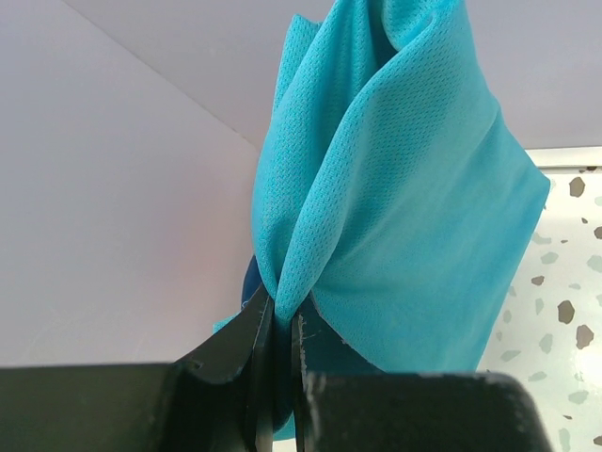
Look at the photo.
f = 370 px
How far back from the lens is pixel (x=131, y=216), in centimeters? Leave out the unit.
42.7
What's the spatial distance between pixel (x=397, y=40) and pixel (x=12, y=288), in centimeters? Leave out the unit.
39.5
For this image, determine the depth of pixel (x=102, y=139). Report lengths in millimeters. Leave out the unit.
394
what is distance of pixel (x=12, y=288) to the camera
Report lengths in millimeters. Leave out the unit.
339
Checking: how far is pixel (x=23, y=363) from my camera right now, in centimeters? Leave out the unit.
35.1
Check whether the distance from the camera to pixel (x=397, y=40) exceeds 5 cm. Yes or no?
Yes
